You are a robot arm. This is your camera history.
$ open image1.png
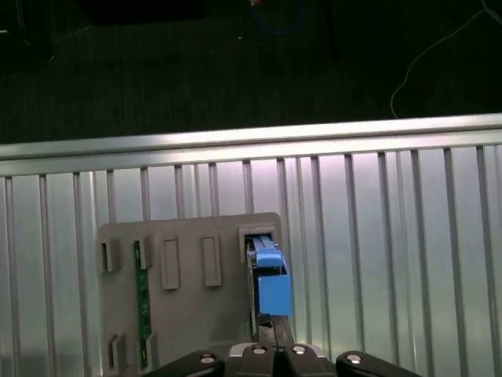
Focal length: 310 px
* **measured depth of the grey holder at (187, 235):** 0.347 metres
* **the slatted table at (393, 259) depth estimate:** 0.360 metres
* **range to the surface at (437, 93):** 1.174 metres
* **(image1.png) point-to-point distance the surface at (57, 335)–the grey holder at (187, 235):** 0.191 metres
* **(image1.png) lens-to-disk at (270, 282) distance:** 0.203 metres
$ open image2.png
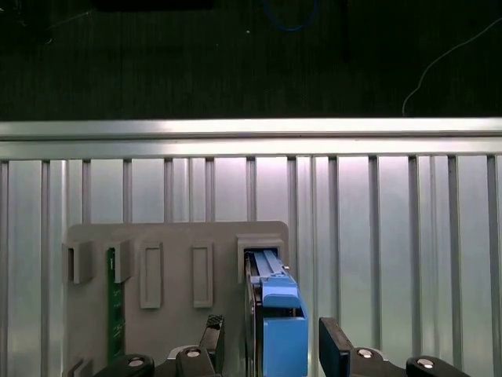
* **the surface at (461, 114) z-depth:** 1.116 metres
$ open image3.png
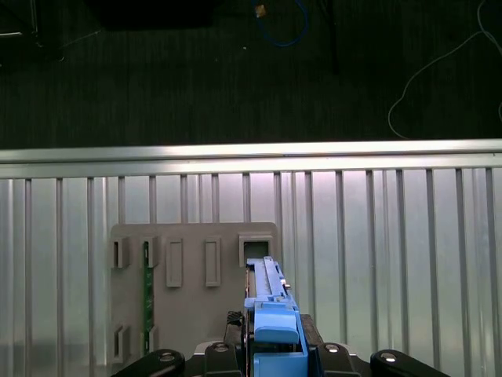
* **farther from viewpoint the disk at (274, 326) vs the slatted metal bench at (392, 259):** the slatted metal bench
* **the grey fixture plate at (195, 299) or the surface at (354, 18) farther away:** the surface at (354, 18)
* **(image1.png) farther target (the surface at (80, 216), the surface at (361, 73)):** the surface at (361, 73)
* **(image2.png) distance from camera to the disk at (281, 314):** 0.146 metres
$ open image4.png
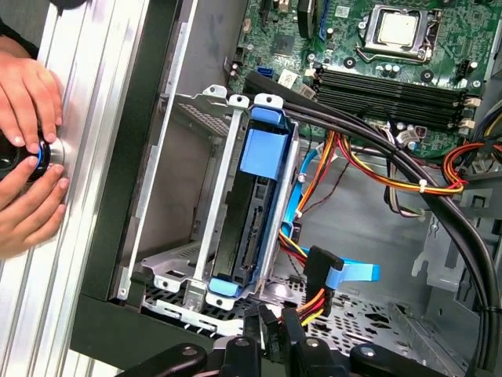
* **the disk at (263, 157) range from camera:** 0.183 metres
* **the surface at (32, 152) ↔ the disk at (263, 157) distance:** 0.316 metres
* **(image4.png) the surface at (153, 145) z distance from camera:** 0.185 metres
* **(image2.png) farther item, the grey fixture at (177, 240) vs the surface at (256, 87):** the surface at (256, 87)
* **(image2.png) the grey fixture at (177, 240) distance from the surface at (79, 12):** 1.176 metres
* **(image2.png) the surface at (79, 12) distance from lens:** 1.083 metres
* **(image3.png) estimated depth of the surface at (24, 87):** 1.184 metres
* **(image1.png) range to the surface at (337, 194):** 0.361 metres
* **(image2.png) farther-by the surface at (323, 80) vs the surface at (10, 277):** 0.808 metres
